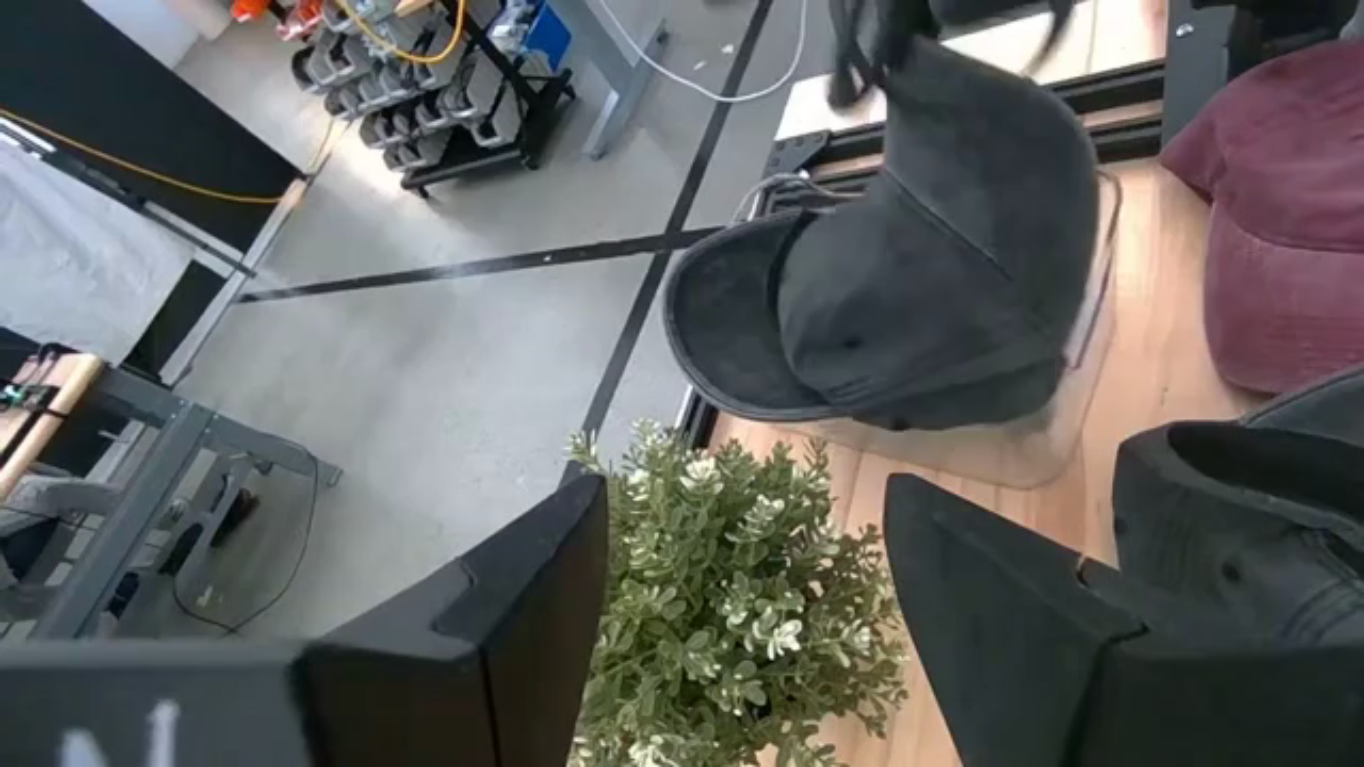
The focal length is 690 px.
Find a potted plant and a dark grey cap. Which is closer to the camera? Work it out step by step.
Potted plant: pixel (751, 646), depth ~ 26.6 cm
Dark grey cap: pixel (879, 312), depth ~ 36.9 cm
Comparison: 26.6 < 36.9
Answer: potted plant
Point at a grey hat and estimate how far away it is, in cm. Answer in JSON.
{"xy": [1239, 493], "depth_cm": 30.9}
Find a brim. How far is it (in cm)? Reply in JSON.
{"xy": [717, 295], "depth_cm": 48.4}
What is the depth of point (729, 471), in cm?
31.7
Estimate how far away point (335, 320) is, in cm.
333.8
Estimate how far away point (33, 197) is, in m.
3.332
